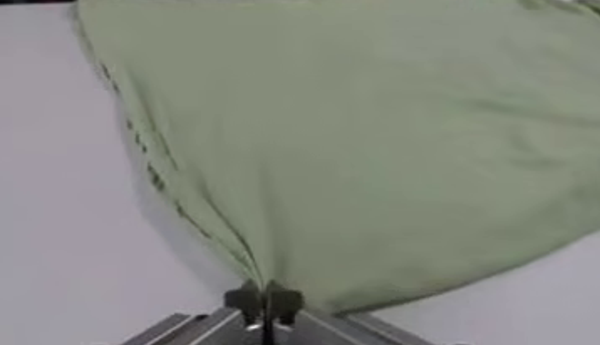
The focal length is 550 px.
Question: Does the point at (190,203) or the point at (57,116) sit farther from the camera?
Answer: The point at (57,116) is the more distant one.

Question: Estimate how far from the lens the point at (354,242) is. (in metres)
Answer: It's roughly 0.266 m from the lens.

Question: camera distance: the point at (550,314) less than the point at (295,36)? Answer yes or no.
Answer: Yes.

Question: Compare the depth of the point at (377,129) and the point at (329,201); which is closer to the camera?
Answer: I'd say the point at (329,201).

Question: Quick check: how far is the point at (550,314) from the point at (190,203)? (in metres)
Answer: It's about 0.170 m.

